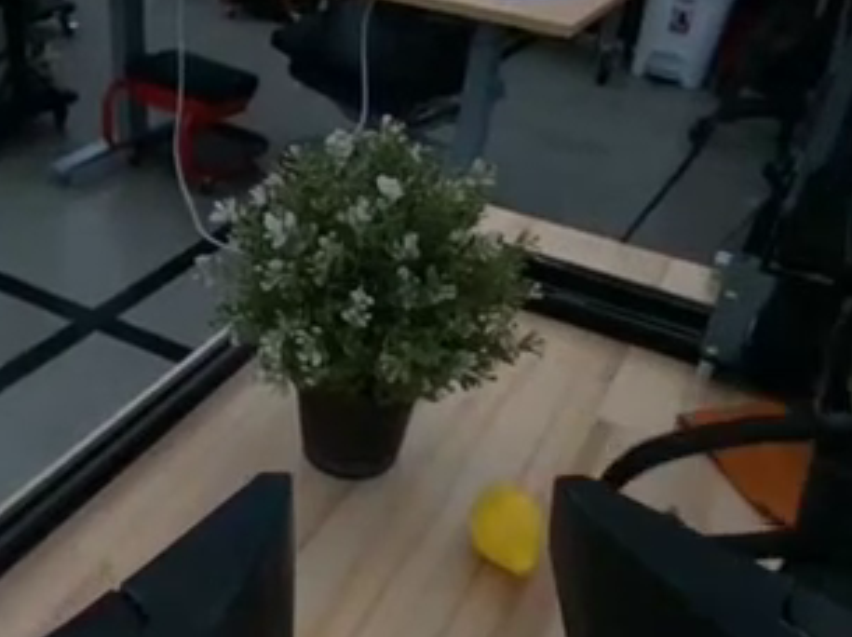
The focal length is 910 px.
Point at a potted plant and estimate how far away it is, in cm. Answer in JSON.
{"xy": [372, 289], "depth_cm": 47.7}
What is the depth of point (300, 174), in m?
0.497
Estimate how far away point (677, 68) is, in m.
4.608
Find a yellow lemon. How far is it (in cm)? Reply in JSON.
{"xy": [509, 515], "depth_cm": 53.0}
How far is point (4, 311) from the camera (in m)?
2.335
